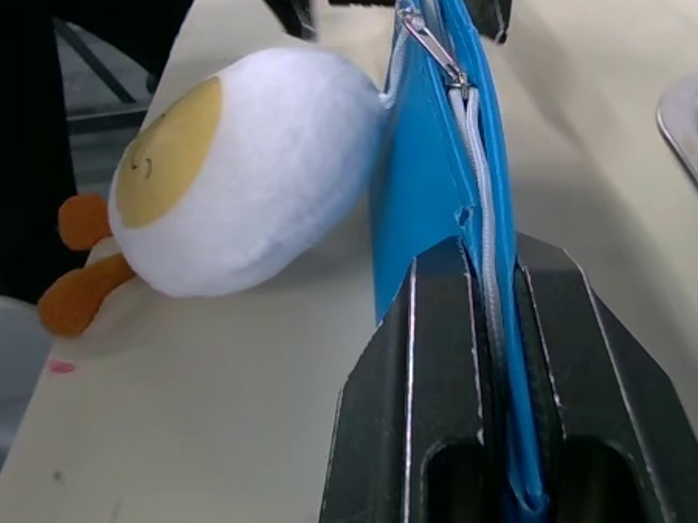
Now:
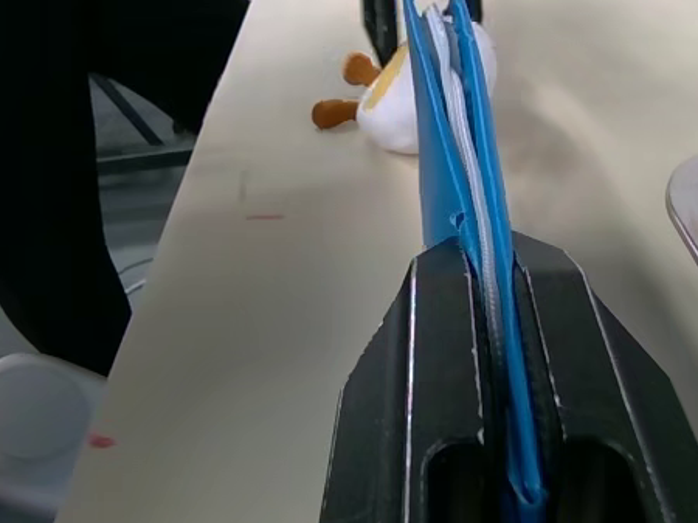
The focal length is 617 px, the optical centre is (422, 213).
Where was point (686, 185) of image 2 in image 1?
[678, 102]
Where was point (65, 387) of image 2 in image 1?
[34, 331]
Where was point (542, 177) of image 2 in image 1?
[528, 103]
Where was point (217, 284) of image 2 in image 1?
hidden
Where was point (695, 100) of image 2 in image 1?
[686, 29]
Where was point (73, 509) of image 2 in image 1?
[34, 432]
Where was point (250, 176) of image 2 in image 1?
hidden
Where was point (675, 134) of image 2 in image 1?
[665, 61]
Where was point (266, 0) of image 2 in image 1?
out of view
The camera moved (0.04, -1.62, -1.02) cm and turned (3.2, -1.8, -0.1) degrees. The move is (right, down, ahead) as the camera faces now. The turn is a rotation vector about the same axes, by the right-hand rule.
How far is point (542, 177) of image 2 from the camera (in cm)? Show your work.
Same point in image 1: (528, 103)
Lens distortion: small
With the camera's turn undone = (528, 103) rotated by (-3.2, 1.8, 0.1) degrees = (547, 138)
Shift in y = 138 - 177 = -39 px
Pixels from centre = 138 - 213 = -75 px
Depth = (focal length * move down - pixels from centre * move ahead) / shift = (617 * (-1.62) - (-75) * (-1.02)) / (-39) = (-999.54 - 76.5) / (-39) = -1076.04 / (-39) = 27.6 cm
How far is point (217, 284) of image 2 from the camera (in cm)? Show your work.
Same point in image 1: hidden, so can't triangulate
Depth by eye ~ 23.3 cm
